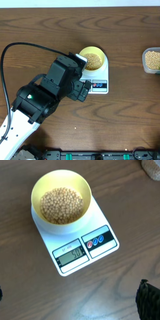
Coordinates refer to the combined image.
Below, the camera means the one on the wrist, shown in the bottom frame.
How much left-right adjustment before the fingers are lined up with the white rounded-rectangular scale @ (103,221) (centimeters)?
Close to 7.8 cm right.
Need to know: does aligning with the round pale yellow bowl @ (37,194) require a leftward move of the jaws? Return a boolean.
True
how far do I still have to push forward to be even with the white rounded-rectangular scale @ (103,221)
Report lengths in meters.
0.250 m.
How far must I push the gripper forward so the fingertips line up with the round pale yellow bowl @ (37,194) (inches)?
9.5 in forward.
